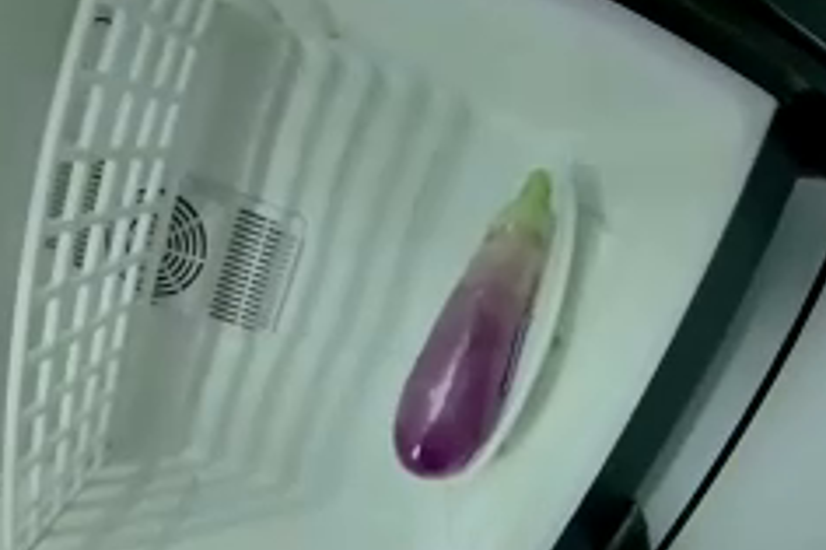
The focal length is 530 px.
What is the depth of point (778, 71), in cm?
13.9
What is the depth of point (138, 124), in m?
0.262
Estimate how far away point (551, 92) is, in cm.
25.0
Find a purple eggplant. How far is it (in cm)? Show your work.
Position in the image: (474, 366)
Endpoints: (424, 474), (545, 172)
Size in the image = √((545 - 424)² + (474 - 172)²) = 325 px
Physical size ≈ 17.4 cm
Distance = focal length · physical size / size in the image = 530 · 17.4 / 325 = 28.4 cm
